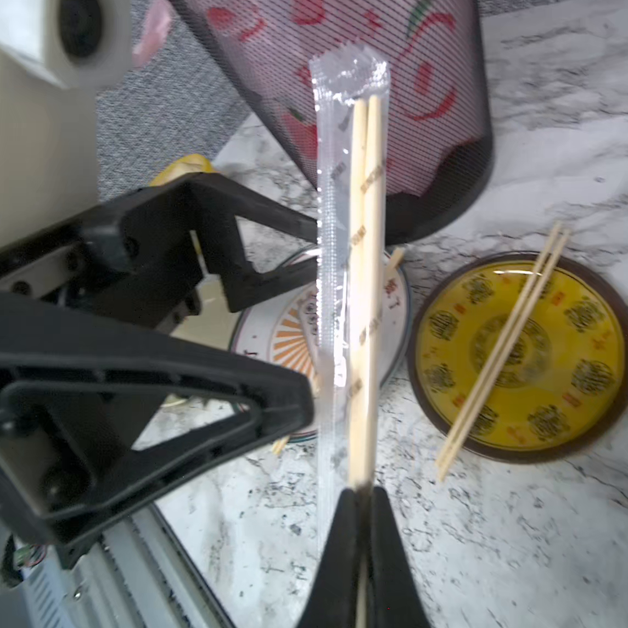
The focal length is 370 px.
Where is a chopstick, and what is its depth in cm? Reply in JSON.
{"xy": [544, 267], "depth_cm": 28.4}
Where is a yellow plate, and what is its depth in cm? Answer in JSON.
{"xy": [566, 381], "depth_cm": 24.6}
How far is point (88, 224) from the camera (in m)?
0.119
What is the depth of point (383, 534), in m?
0.076
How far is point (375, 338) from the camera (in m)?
0.100
